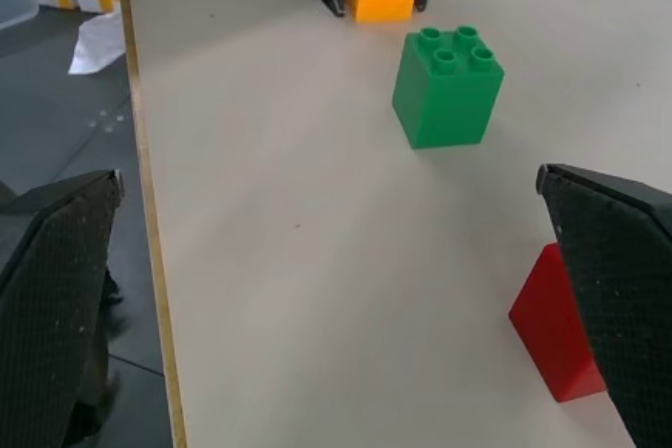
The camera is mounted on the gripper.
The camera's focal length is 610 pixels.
If the picture were rotated 90 degrees to the left, would the red cube at pixel <570, 369> sit above or below the green cube at pixel <450, 78>?
above

A hand sweeping in sideways from the right side of the frame would come level with which one first, the red cube at pixel <570, 369> or the green cube at pixel <450, 78>?
the red cube

If the image is read out row by row starting from the top, is the red cube at pixel <570, 369> reached after the green cube at pixel <450, 78>?
yes

Which is nearer to bumping into the bottom border of the picture: the red cube at pixel <570, 369> or the green cube at pixel <450, 78>?
the red cube

